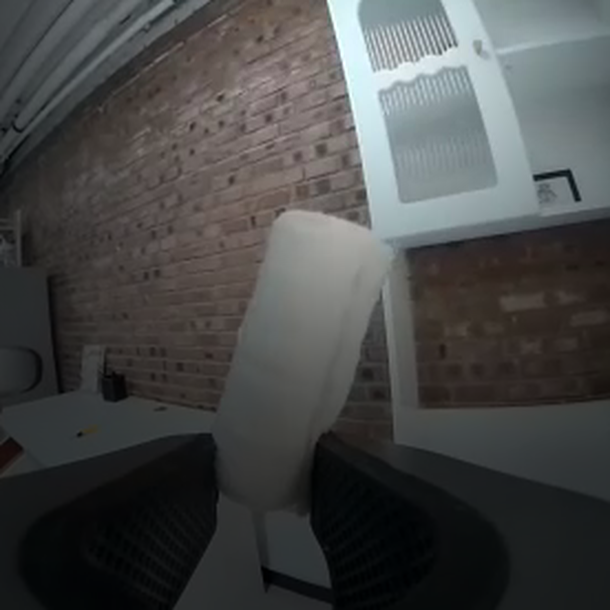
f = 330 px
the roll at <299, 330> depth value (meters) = 0.097
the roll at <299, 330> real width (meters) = 0.040
